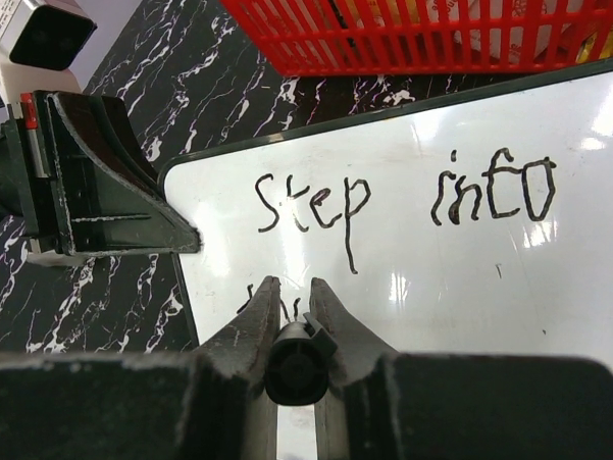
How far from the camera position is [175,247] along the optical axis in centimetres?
24.9

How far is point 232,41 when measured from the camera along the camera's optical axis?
0.532 m

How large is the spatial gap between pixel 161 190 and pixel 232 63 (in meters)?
0.318

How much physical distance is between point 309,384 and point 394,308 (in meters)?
0.136

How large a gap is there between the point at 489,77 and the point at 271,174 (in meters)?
0.244

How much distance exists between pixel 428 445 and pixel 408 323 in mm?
189

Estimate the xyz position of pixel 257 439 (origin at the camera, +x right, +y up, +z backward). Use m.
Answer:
(-0.008, -0.033, -0.061)

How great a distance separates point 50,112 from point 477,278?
254 millimetres

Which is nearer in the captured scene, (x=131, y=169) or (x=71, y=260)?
(x=131, y=169)

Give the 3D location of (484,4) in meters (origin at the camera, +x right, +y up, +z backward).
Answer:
(0.125, 0.158, -0.281)

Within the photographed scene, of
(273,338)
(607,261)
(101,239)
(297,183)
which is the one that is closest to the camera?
(273,338)

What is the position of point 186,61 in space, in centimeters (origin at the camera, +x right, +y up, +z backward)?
(-16.7, 23.3, -55.5)

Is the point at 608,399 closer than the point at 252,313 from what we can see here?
Yes

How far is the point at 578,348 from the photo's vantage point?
18.3cm

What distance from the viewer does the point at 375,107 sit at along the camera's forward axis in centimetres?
38.9

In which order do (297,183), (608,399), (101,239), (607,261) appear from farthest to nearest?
(101,239)
(297,183)
(607,261)
(608,399)

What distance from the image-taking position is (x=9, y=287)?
49.6 centimetres

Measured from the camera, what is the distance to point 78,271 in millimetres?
455

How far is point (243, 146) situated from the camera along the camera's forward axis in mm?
228

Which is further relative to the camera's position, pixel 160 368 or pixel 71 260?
pixel 71 260

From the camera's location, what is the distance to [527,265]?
0.610ft

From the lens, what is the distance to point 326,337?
0.286 ft

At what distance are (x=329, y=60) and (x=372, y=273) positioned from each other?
263mm
